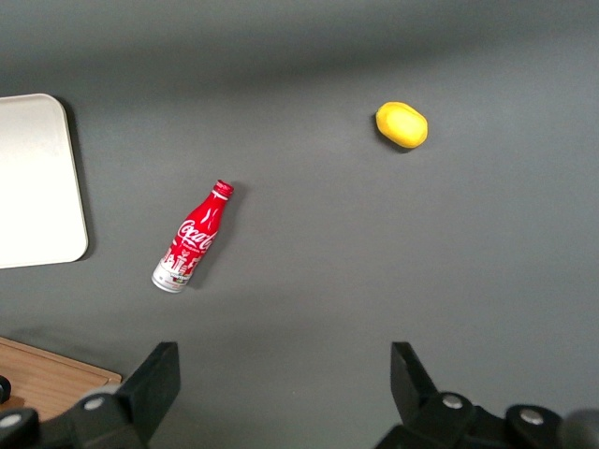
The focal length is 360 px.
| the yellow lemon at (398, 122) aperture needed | 2 inches |
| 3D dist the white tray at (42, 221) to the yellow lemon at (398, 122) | 23 inches |
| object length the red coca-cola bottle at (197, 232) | 8 inches |
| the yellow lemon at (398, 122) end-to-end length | 3 inches |
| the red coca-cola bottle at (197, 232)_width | 2 inches |
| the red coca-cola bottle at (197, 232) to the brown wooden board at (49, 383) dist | 13 inches |
